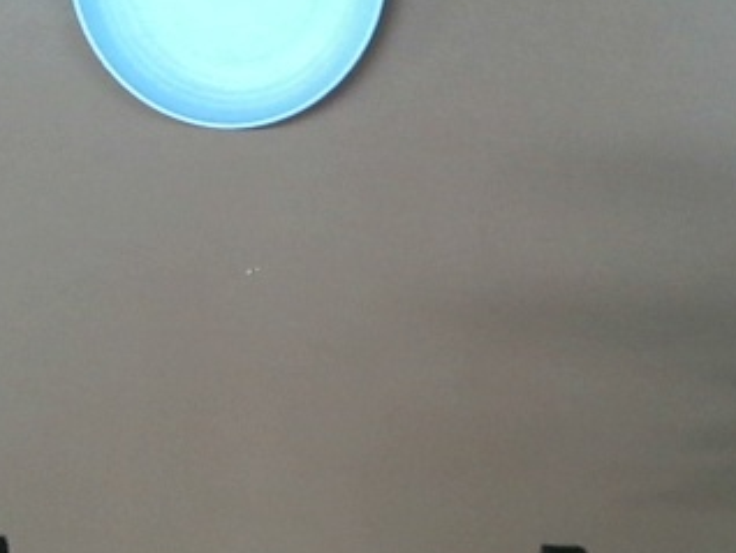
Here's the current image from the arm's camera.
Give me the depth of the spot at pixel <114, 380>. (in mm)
Around 650 millimetres.
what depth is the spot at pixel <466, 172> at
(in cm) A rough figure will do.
Maybe 60 centimetres.
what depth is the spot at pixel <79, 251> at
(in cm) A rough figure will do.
63 centimetres.
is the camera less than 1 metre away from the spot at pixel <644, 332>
yep
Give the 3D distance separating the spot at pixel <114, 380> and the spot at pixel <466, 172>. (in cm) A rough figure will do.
It's about 29 centimetres.
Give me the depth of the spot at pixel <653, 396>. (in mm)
About 640 millimetres from the camera.
